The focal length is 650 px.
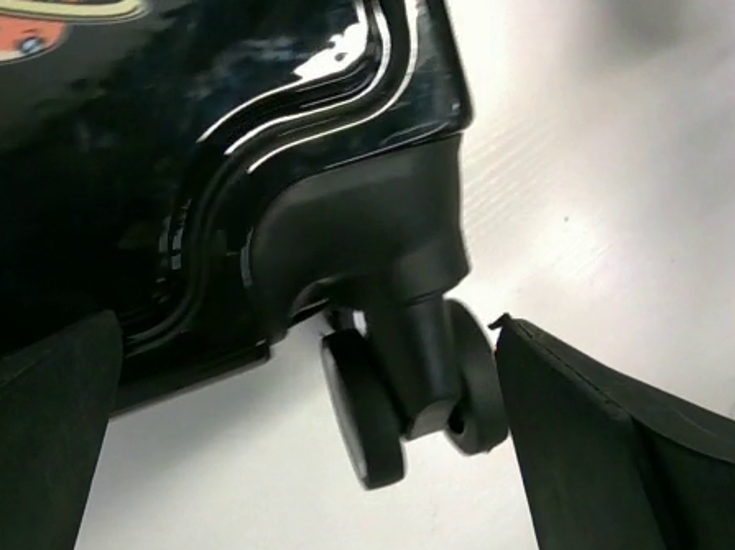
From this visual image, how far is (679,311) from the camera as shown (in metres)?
0.454

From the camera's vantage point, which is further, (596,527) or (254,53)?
(254,53)

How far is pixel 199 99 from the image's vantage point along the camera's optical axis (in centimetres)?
14.6

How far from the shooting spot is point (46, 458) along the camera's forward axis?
109 mm

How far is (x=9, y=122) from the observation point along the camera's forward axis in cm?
13.5

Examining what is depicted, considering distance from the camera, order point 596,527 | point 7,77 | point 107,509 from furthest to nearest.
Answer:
1. point 107,509
2. point 7,77
3. point 596,527

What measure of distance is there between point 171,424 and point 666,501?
13.30 inches

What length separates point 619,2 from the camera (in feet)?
1.358

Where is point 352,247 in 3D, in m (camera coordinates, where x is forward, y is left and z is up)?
(0.169, 0.004, 0.007)

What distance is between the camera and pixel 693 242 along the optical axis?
1.476 ft

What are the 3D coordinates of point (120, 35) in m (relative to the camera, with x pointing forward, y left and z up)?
(0.139, 0.055, 0.054)

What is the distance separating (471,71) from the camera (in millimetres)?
394

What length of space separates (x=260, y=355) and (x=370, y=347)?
0.047m

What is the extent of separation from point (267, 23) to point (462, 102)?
5.4 cm

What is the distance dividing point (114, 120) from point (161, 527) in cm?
30.9

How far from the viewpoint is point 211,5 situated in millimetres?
143

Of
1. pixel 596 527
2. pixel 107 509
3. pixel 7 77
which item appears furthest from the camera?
pixel 107 509

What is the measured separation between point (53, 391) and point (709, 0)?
0.473 m

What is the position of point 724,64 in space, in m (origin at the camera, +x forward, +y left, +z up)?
(0.439, -0.242, 0.143)

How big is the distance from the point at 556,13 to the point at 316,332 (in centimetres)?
25.0

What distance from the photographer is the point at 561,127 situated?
1.358 feet

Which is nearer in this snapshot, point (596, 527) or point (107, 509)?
point (596, 527)

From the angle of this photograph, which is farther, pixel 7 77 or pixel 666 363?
pixel 666 363
